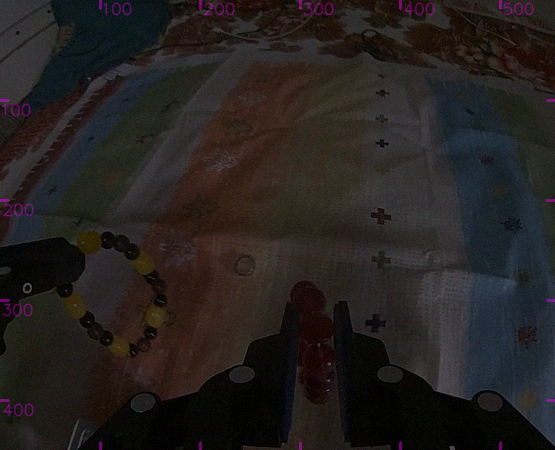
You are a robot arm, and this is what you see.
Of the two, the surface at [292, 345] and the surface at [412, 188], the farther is the surface at [412, 188].
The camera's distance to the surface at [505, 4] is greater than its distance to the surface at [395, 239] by 26.1 centimetres.
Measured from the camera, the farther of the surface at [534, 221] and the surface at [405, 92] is the surface at [405, 92].
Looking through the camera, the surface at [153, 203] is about 35.4 centimetres away.
